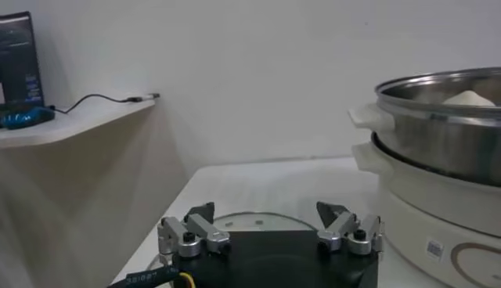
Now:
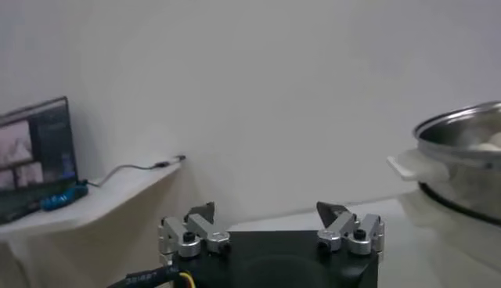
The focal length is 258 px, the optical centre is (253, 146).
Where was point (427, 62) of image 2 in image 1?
[409, 27]
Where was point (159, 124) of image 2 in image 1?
[134, 57]
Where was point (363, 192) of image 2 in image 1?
[328, 147]
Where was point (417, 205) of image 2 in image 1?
[366, 153]
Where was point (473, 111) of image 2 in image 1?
[431, 78]
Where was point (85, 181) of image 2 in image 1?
[52, 107]
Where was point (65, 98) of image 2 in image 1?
[28, 13]
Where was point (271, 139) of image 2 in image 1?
[247, 87]
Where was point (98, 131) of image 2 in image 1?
[67, 56]
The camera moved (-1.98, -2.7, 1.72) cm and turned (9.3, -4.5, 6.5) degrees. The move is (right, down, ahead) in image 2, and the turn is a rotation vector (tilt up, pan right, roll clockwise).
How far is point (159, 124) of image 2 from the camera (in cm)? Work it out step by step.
In image 1: (134, 57)
Lens distortion: small
Corrected for the turn = (134, 57) rotated by (-9.3, 4.5, -6.5) degrees = (155, 116)
Parallax in y = 116 - 124 = -8 px, too small to triangulate
Estimated depth ~ 73.8 cm
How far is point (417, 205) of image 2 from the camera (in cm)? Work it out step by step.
In image 1: (366, 153)
Lens distortion: small
Corrected for the turn = (366, 153) rotated by (-9.3, 4.5, -6.5) degrees = (395, 182)
Parallax in y = 182 - 205 = -23 px
Pixels from centre = 182 - 146 = 36 px
Depth = (focal length * move down - pixels from centre * move ahead) / parallax = (258 * (-2.7) - 36 * 1.72) / (-23) = (-696.6 - 61.92) / (-23) = -758.52 / (-23) = 33.0 cm
